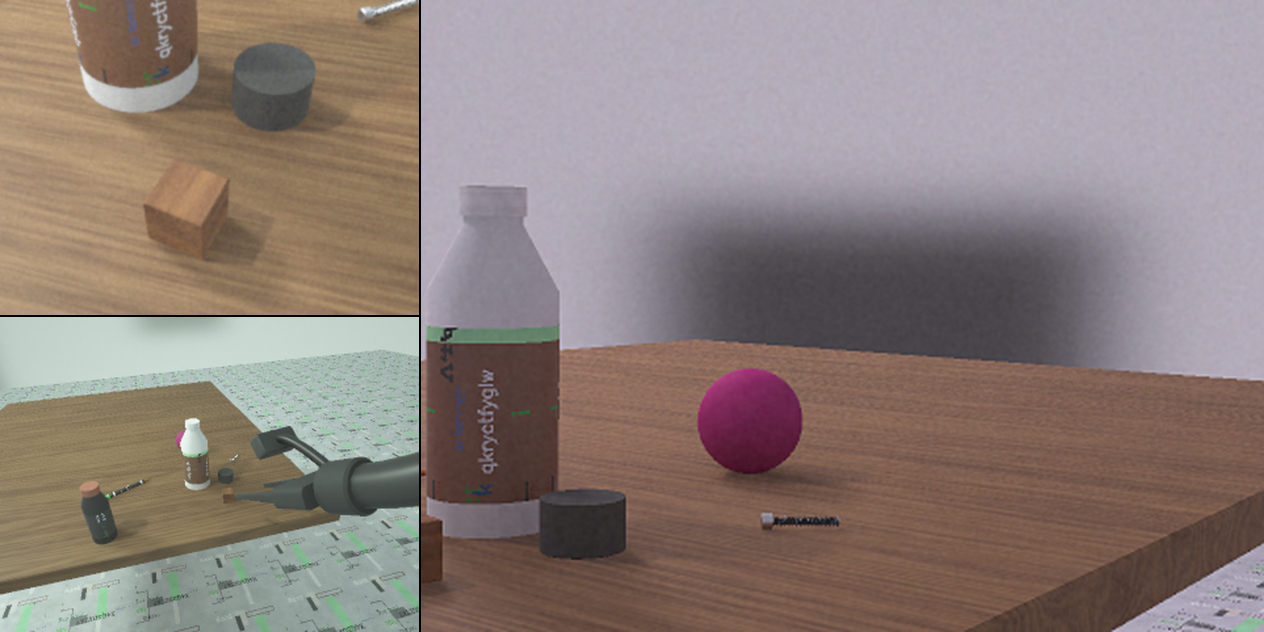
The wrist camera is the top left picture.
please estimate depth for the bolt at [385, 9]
The depth is 29.5 cm.
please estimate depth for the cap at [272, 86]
The depth is 22.7 cm.
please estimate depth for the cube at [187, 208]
The depth is 18.4 cm.
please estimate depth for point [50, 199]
The depth is 21.5 cm.
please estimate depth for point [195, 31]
The depth is 24.2 cm.
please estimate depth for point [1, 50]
The depth is 28.2 cm.
